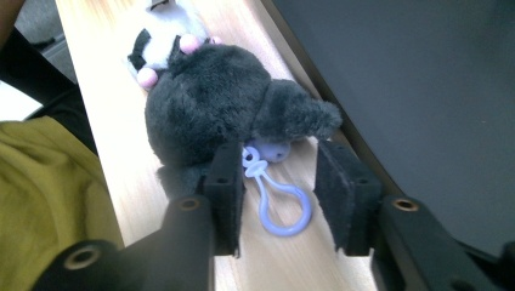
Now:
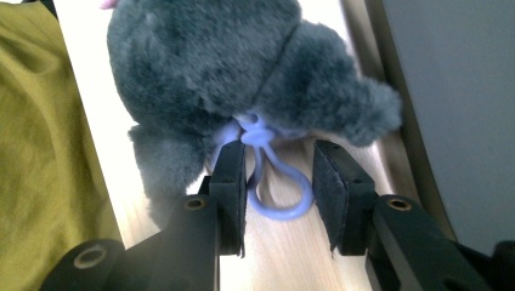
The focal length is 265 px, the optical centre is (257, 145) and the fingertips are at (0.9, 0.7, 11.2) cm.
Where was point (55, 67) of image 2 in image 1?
[63, 161]
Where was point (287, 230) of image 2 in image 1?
[291, 245]
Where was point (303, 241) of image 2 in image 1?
[306, 252]
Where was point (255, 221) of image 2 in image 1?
[262, 238]
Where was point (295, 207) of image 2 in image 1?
[297, 223]
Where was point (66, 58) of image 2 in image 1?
[71, 155]
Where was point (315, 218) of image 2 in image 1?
[315, 231]
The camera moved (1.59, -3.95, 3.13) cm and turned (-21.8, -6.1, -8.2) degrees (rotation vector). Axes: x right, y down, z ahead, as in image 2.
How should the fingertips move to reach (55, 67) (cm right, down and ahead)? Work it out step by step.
Same point in image 1: (63, 161)
Lens distortion: small
With the camera's turn undone = (63, 161) rotated by (21.8, 6.1, 8.2) degrees = (99, 33)
Shift in x = 99 − 55 = 44 px
Pixels from centre = 99 − 257 = -158 px
Depth = (focal length × move right − pixels from centre × move ahead) / shift = (265 × 1.59 − (-158) × 3.13) / 44 = (421.35 − (-494.54)) / 44 = 915.89 / 44 = 20.8 cm
Right of the camera ≈ -16.0 cm
Down from the camera ≈ -6.2 cm
From the fingertips = (right, down, depth) − fingertips = (-16.0, -6.2, 20.8) − (0.9, 0.7, 11.2) = (-16.9, -6.9, 9.6) cm
Would closing now pinch that exact spot? no
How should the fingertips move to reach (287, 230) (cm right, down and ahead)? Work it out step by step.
Same point in image 1: (291, 245)
Lens distortion: small
With the camera's turn undone = (291, 245) rotated by (21.8, 6.1, 8.2) degrees = (310, 146)
Shift in y = 146 − 230 = -84 px
Pixels from centre = 146 − 145 = 1 px
Depth = (focal length × move down − pixels from centre × move ahead) / shift = (265 × (-3.95) − 1 × 3.13) / (-84) = (-1046.75 − 3.13) / (-84) = -1049.88 / (-84) = 12.5 cm
Right of the camera = (x − centre x) × depth / focal length = (287 − 257) × 12.5 / 265 = 1.4 cm
Down from the camera = (y − centre y) × depth / focal length = (230 − 145) × 12.5 / 265 = 4.0 cm
From the fingertips = (right, down, depth) − fingertips = (1.4, 4.0, 12.5) − (0.9, 0.7, 11.2) = (0.5, 3.3, 1.3) cm
Would closing now pinch that exact spot? no
